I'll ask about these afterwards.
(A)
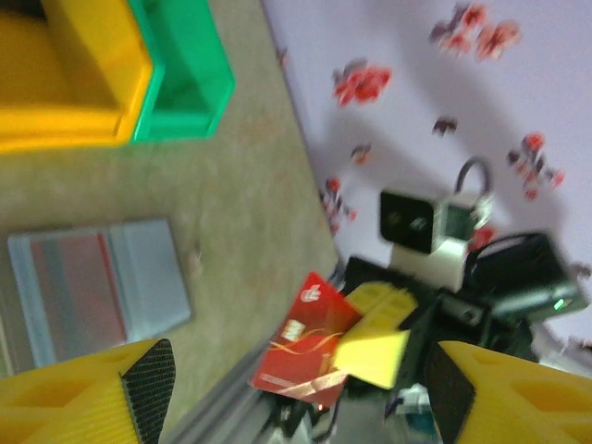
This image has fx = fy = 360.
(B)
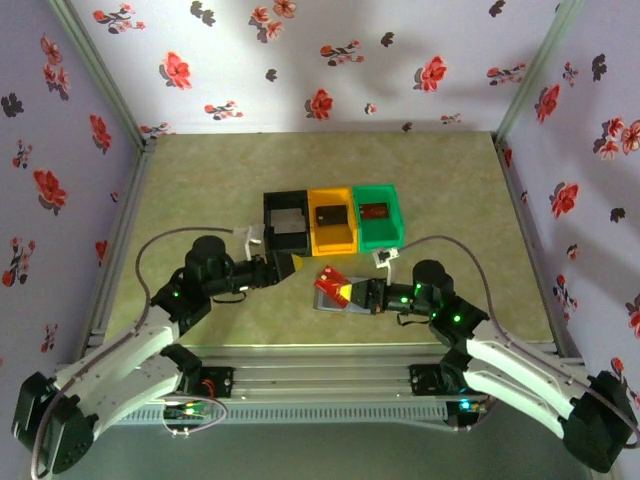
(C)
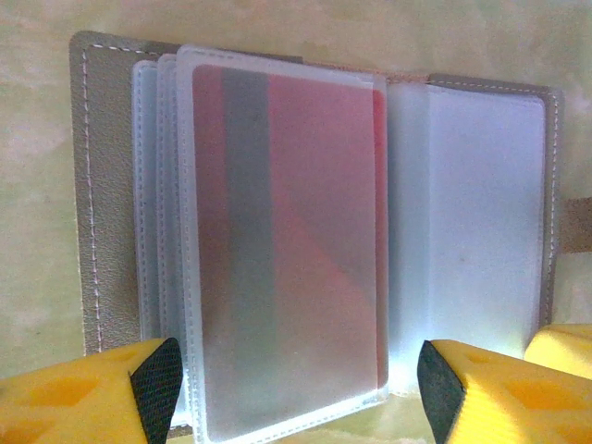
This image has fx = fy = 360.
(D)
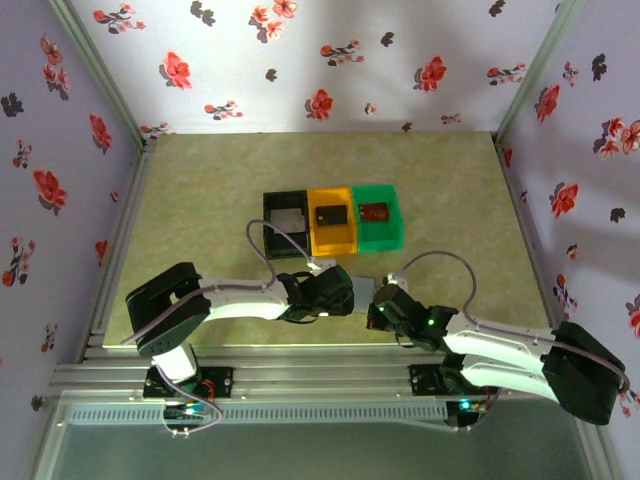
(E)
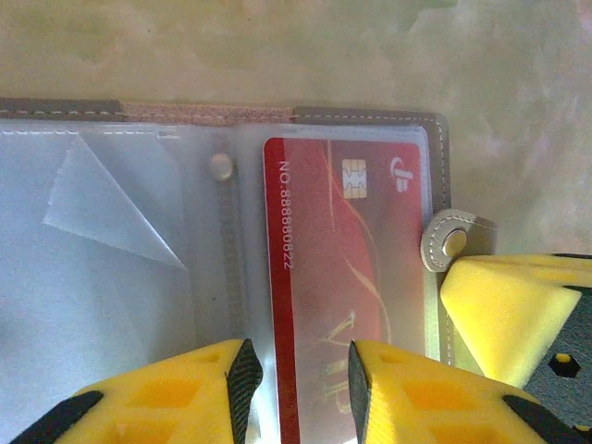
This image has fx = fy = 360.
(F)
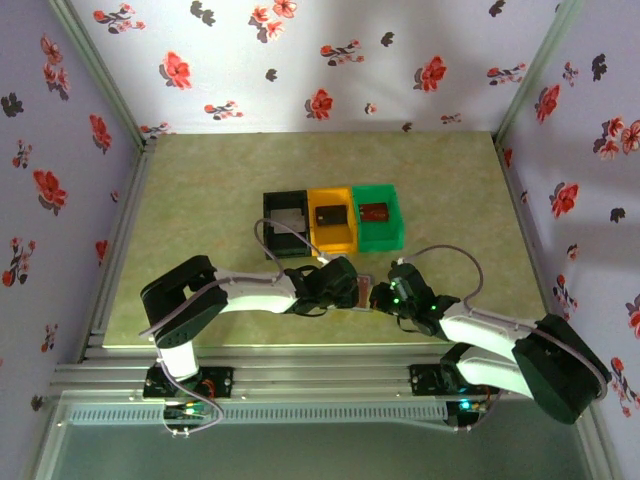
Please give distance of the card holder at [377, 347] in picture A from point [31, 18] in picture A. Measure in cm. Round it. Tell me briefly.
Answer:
Straight line: 33 cm.
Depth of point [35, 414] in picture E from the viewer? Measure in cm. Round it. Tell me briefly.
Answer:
Roughly 8 cm from the viewpoint.
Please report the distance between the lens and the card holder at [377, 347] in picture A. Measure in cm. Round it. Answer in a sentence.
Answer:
I'd say 19 cm.
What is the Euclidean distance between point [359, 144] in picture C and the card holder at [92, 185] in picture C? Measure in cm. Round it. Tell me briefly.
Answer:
Looks like 7 cm.
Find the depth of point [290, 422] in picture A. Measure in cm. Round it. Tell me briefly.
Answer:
Looks like 44 cm.
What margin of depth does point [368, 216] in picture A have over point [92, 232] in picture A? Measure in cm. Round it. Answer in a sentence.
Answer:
Point [368, 216] in picture A is 50 cm farther back.
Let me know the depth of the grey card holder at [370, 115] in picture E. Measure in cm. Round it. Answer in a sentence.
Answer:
That's 12 cm.
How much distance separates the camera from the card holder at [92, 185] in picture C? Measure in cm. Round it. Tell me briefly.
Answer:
9 cm or so.
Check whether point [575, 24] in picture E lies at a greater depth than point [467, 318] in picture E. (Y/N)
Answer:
Y
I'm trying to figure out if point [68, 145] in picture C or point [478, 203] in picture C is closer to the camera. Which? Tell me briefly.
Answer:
Closer: point [68, 145] in picture C
